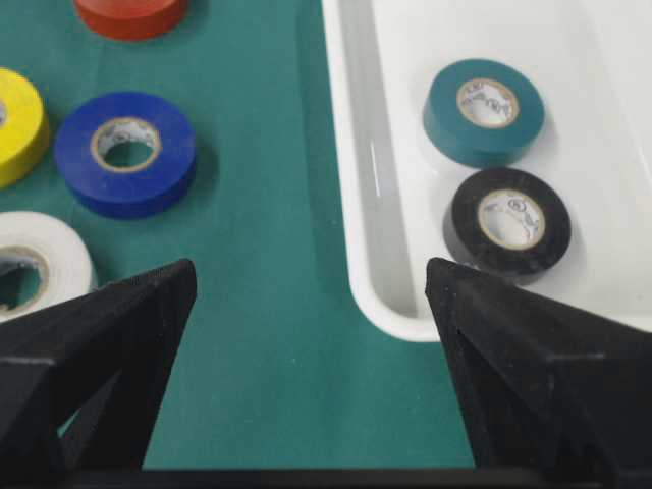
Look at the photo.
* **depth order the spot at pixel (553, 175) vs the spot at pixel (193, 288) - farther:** the spot at pixel (553, 175)
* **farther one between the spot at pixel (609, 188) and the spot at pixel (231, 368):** the spot at pixel (609, 188)
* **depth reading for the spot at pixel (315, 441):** 0.315 meters
